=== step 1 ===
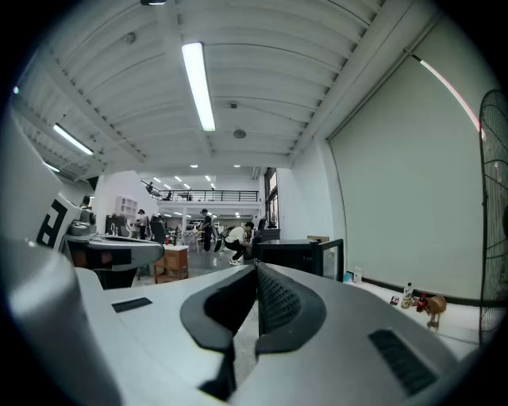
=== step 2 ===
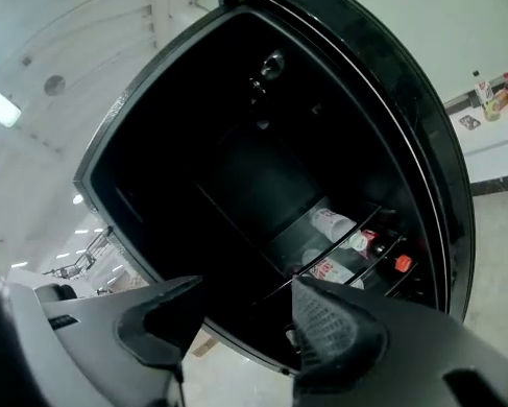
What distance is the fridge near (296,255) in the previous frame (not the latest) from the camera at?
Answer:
I'd estimate 0.76 metres.
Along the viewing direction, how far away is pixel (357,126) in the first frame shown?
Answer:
1.23 metres.
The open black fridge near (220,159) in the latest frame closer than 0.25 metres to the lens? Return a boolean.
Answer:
False
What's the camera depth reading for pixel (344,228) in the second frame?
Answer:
Its depth is about 0.30 metres.
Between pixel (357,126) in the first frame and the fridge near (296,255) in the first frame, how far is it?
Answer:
Roughly 1.93 metres.
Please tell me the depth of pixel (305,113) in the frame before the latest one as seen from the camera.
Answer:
1.82 metres.
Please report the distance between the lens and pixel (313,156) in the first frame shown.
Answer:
It's roughly 2.12 metres from the lens.
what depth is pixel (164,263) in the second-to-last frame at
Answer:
The depth is 1.91 metres.
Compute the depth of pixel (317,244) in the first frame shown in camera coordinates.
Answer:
Roughly 0.67 metres from the viewpoint.
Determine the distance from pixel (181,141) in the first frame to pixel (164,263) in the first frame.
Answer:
My estimate is 2.70 metres.
